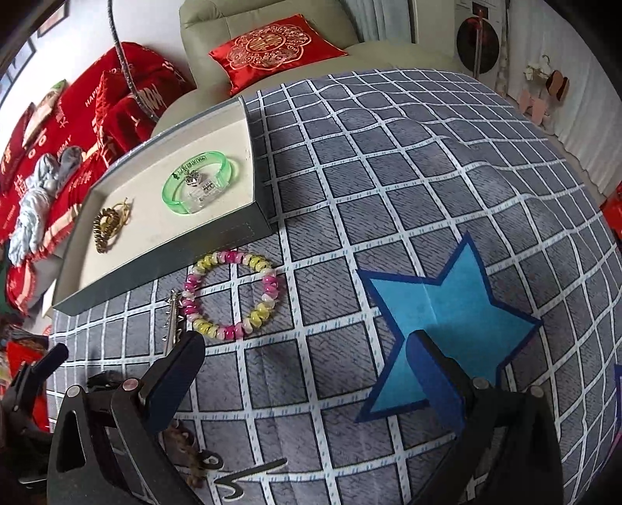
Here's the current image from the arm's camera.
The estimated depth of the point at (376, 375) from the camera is 11.5 centimeters.
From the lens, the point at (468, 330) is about 11.3 centimeters away.
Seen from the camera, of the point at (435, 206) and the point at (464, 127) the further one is the point at (464, 127).
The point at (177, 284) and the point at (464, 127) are 32.6 centimeters apart.
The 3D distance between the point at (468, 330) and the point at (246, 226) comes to 15.5 centimeters.
